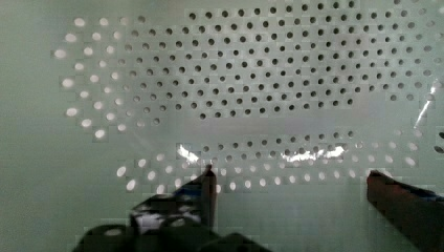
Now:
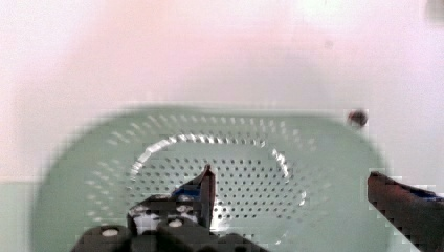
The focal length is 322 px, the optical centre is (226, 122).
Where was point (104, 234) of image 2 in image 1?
on the gripper
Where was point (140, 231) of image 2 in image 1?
on the gripper
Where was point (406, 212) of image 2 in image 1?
on the gripper
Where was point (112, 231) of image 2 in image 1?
on the gripper
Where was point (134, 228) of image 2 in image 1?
on the gripper
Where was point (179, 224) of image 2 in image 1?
on the gripper
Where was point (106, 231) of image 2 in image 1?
on the gripper
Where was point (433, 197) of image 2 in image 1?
on the gripper
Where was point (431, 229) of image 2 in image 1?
on the gripper
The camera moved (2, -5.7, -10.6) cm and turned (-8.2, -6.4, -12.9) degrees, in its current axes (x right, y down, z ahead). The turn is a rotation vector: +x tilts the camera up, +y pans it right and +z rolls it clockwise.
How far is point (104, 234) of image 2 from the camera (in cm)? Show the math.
In image 1: it moves with the camera, so can't triangulate
Depth ≈ 9.6 cm
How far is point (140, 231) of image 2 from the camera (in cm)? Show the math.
In image 1: it moves with the camera, so can't triangulate
Depth ≈ 10.2 cm
